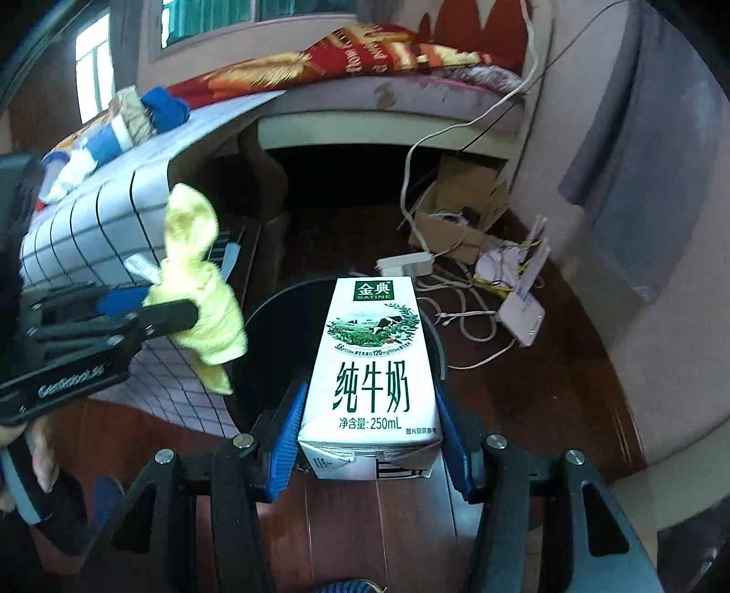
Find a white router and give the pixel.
523,315
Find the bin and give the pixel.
265,315
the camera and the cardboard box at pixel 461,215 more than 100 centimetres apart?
No
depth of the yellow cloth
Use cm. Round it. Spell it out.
Fifteen centimetres
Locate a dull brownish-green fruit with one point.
Not visible
